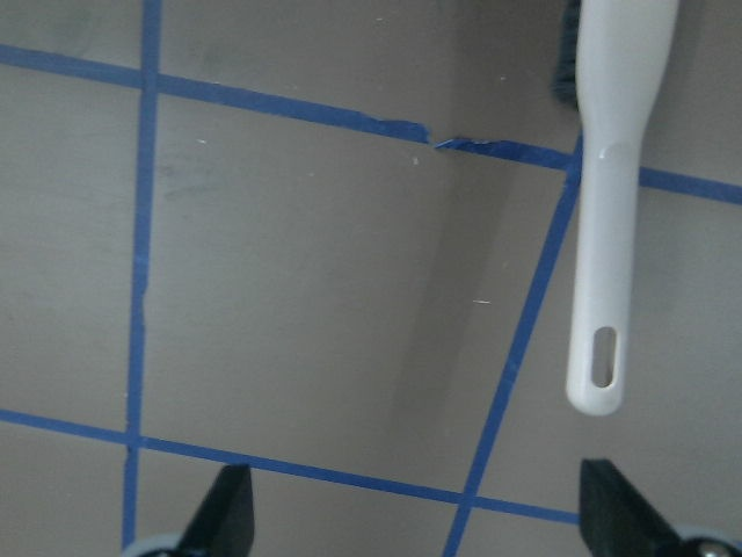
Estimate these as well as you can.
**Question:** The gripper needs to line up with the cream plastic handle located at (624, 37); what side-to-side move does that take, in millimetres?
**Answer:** Just about 93 millimetres to the right.

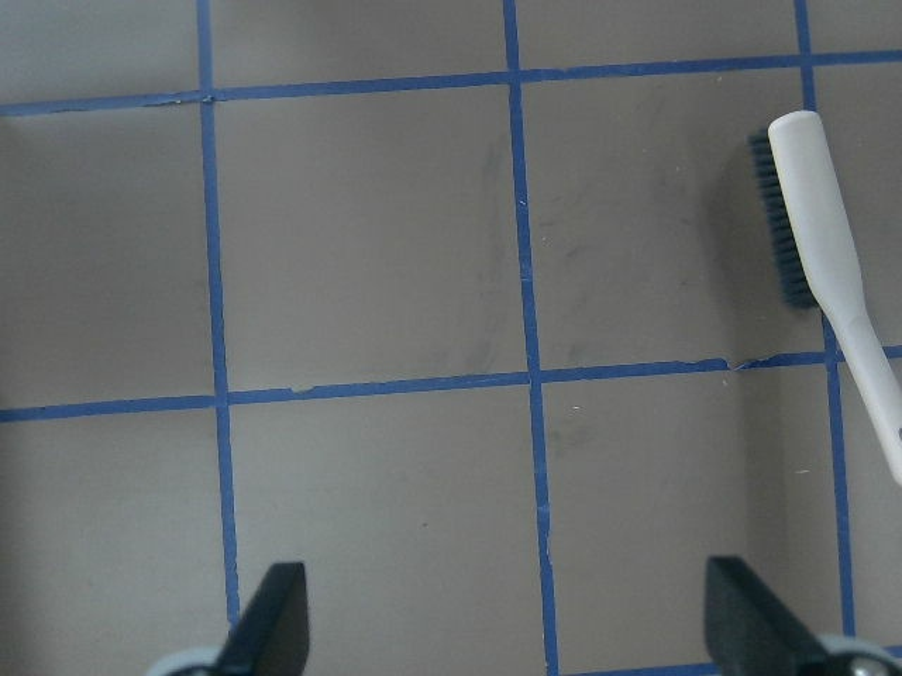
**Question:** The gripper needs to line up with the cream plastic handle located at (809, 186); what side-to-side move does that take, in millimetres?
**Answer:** Just about 242 millimetres to the right.

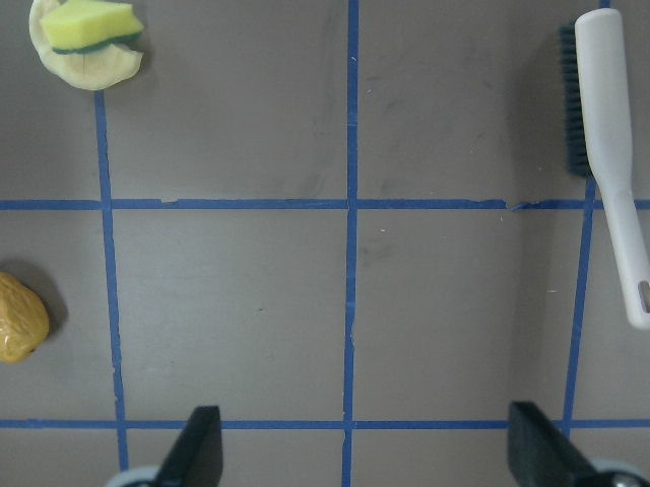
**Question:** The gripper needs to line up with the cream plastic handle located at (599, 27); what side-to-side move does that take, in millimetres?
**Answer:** Just about 216 millimetres to the right.

